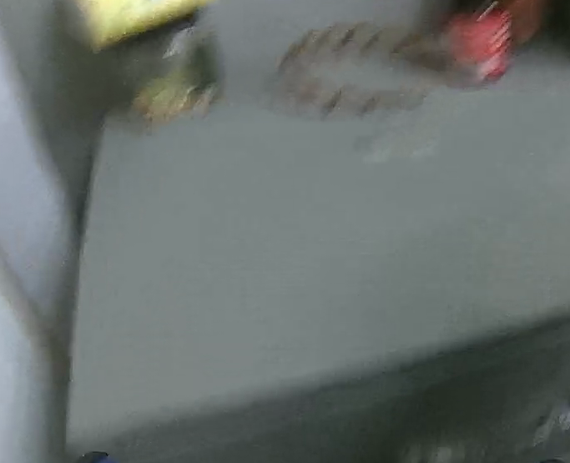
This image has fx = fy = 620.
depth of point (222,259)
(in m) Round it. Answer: approx. 0.43 m
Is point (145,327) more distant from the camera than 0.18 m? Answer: yes
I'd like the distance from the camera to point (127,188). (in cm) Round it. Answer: approx. 53 cm
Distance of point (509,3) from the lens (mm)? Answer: approx. 564 mm
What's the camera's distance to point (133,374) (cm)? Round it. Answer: approx. 36 cm
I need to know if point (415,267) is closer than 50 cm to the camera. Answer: yes
